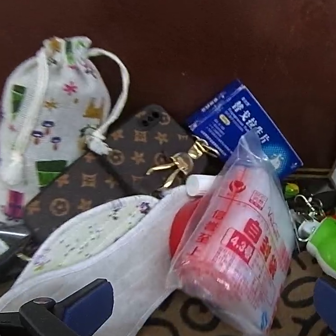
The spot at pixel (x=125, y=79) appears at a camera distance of 0.250 m.
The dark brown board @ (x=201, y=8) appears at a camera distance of 0.229 m.
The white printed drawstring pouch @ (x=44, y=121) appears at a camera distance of 0.209 m.
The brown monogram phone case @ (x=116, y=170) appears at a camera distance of 0.234 m.
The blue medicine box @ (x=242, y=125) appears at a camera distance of 0.272 m.
